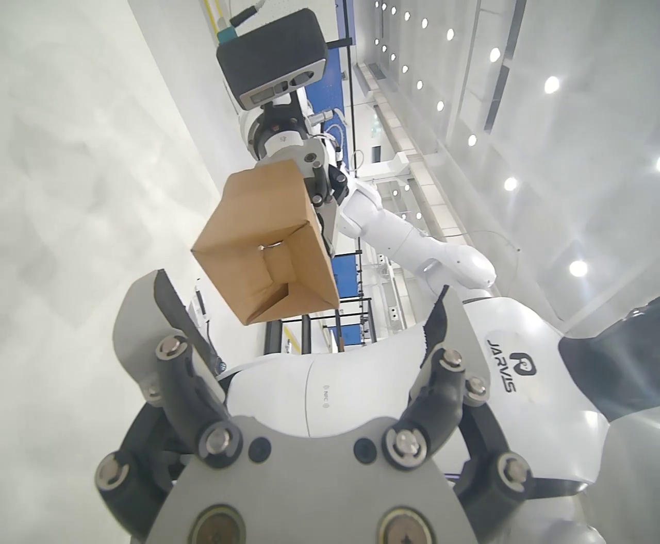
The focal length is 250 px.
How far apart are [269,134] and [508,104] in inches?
220.79

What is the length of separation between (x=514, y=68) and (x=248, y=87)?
568.0 cm

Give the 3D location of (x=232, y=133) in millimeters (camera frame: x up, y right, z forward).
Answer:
(1327, -769, 2243)

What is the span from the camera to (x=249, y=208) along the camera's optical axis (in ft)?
0.59

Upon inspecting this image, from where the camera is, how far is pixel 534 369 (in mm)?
309

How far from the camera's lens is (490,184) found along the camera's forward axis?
459.7 cm

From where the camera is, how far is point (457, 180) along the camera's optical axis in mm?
5353

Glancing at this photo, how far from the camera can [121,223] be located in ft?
1.07

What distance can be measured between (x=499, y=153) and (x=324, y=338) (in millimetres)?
4535

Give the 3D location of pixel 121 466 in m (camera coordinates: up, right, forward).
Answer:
(-0.051, -0.051, 0.060)

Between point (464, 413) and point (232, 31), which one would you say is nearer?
point (464, 413)

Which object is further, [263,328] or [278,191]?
[263,328]

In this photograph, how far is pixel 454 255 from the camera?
0.50 meters

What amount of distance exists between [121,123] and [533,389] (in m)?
0.67

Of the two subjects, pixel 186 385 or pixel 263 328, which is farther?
pixel 263 328

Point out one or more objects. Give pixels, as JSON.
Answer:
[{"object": "carton", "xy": [265, 247]}]

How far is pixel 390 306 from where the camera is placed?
5458 mm

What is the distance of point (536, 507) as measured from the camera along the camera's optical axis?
277 mm
